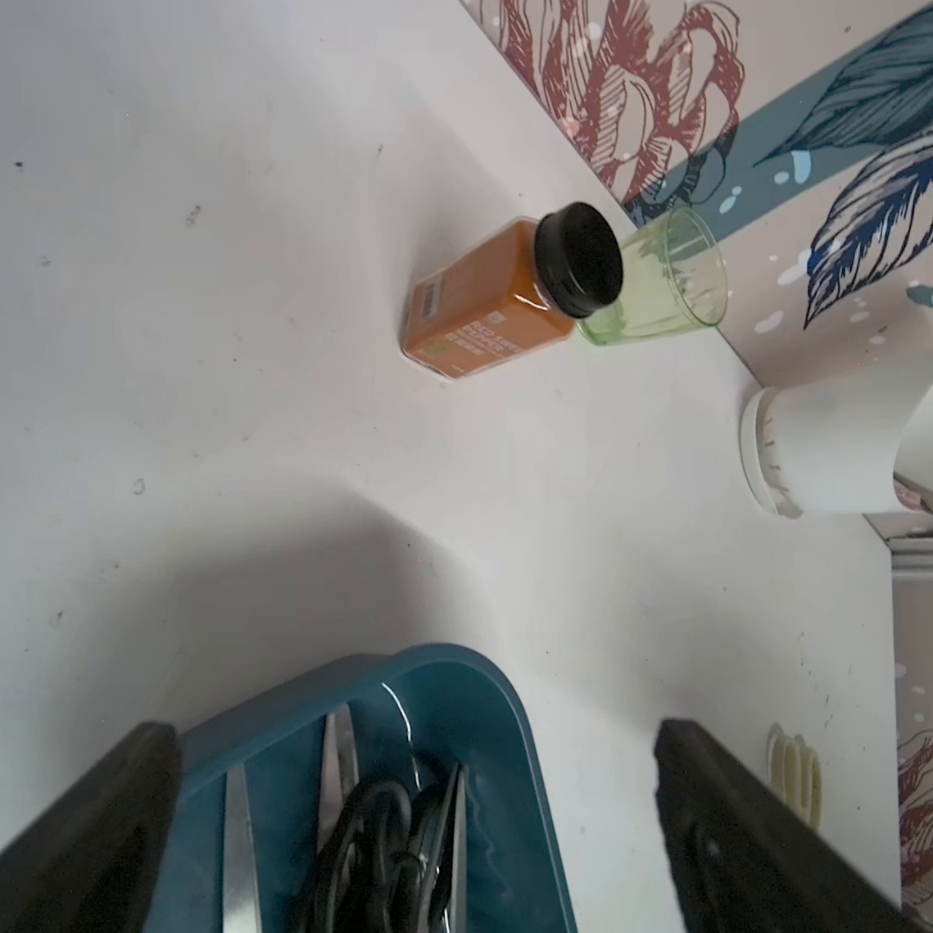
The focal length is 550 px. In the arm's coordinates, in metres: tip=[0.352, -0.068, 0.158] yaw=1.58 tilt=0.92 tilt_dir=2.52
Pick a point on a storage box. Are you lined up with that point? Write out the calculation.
Storage box: pixel (518, 785)
Spot straight below the gripper: (180, 649)
Error right in the picture ≈ 0.117 m
Error up in the picture ≈ -0.052 m
Picture right, in the arm's axes = (cos(yaw), sin(yaw)) = (cos(1.58), sin(1.58)) = (-0.009, 1.000)
Picture up, in the arm's axes = (-sin(yaw), cos(yaw)) = (-1.000, -0.009)
Move = error right × picture right + error up × picture up = 0.117 × (-0.009, 1.000) + (-0.052) × (-1.000, -0.009) = (0.051, 0.117) m
New position = tip + move = (0.352, -0.068) + (0.051, 0.117) = (0.403, 0.049) m
Distance to move = √(0.051² + 0.117²) = 0.128 m
Lined up (within 0.02 m)? 0.128 ≥ 0.02, so no
